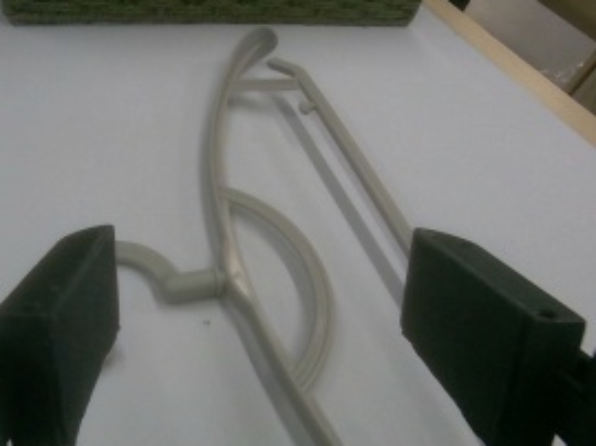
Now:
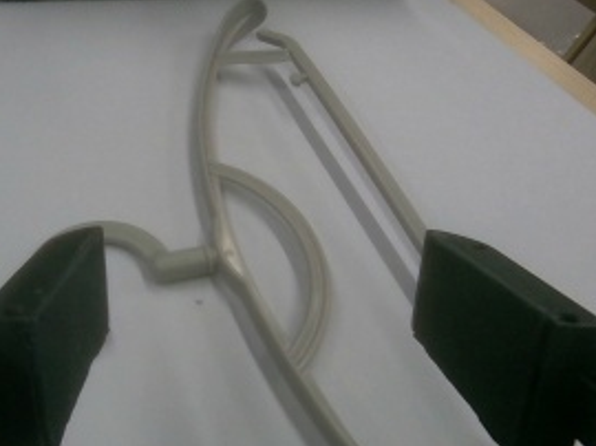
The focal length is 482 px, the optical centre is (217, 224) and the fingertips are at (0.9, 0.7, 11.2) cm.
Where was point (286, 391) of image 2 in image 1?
[290, 412]
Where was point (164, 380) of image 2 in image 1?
[172, 398]
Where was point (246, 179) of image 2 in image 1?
[254, 204]
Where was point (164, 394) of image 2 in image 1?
[171, 411]
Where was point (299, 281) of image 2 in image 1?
[304, 305]
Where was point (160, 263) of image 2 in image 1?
[170, 284]
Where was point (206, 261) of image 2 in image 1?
[215, 283]
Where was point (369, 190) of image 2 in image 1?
[373, 217]
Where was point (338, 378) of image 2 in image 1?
[340, 401]
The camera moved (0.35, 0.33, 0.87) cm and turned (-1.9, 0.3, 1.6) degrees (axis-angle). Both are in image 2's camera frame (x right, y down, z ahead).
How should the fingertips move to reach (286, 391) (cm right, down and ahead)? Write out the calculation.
Match in image 1: (290, 412)
Lens distortion: small
With the camera's turn undone = (290, 412) rotated by (1.9, -0.3, -1.6) degrees = (291, 392)
Disparity in x = 291 - 286 = 5 px, too small to triangulate
Depth ≈ 19.4 cm
Right of the camera = (x - centre x) · depth / focal length = (286 - 217) · 19.4 / 482 = 2.8 cm
Down from the camera = (y - centre y) · depth / focal length = (391 - 224) · 19.4 / 482 = 6.7 cm
From the fingertips = (right, down, depth) - fingertips = (2.8, 6.7, 19.4) - (0.9, 0.7, 11.2) = (1.9, 6.0, 8.2) cm
Is that point where the fingertips would close? no
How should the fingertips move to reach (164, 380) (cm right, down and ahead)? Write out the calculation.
Match in image 1: (172, 398)
Lens distortion: small
With the camera's turn undone = (172, 398) rotated by (1.9, -0.3, -1.6) degrees = (175, 381)
Disparity in x = 175 - 164 = 11 px
Pixels from centre = 175 - 217 = -42 px
Depth = (focal length · move right - pixels from centre · move ahead) / disparity = (482 · 0.35 - (-42) · 0.87) / 11 = (168.7 - (-36.54)) / 11 = 205.24 / 11 = 18.7 cm
Right of the camera = (x - centre x) · depth / focal length = (164 - 217) · 18.7 / 482 = -2.1 cm
Down from the camera = (y - centre y) · depth / focal length = (380 - 224) · 18.7 / 482 = 6.1 cm
From the fingertips = (right, down, depth) - fingertips = (-2.1, 6.1, 18.7) - (0.9, 0.7, 11.2) = (-3.0, 5.4, 7.5) cm
Is that point where the fingertips would close? no
